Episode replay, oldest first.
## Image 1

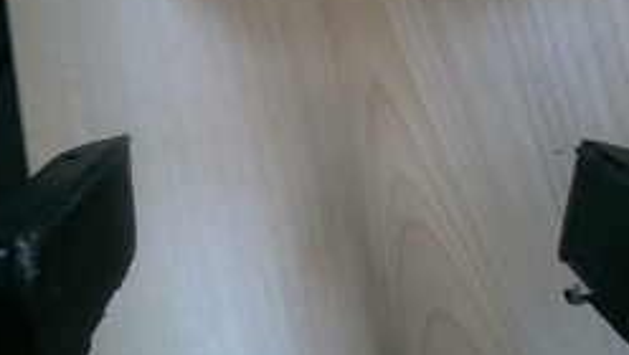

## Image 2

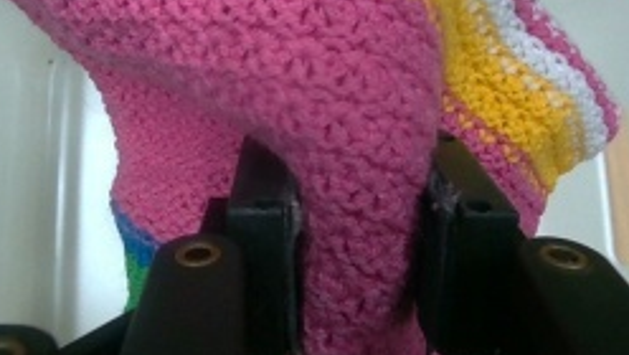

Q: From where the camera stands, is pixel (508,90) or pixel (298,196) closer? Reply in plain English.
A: The nearer to the camera, of pixel (508,90) and pixel (298,196), is pixel (298,196).
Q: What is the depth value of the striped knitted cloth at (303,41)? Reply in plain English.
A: Seen from the camera, the striped knitted cloth at (303,41) lies at a depth of 7 centimetres.
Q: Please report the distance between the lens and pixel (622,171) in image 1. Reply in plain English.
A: The estimated depth of pixel (622,171) in image 1 from the camera is 8 centimetres.
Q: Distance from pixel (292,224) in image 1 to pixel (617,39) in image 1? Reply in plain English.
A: Between pixel (617,39) in image 1 and pixel (292,224) in image 1, the distance is 12 centimetres.
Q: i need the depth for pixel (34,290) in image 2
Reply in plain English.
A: In camera coordinates, pixel (34,290) in image 2 has a depth of 26 centimetres.
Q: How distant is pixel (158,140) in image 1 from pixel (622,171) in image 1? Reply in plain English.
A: The distance of pixel (622,171) in image 1 from pixel (158,140) in image 1 is about 15 centimetres.
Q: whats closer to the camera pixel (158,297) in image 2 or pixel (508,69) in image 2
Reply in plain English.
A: When pixel (158,297) in image 2 and pixel (508,69) in image 2 are compared by distance to the camera, the closer is pixel (158,297) in image 2.
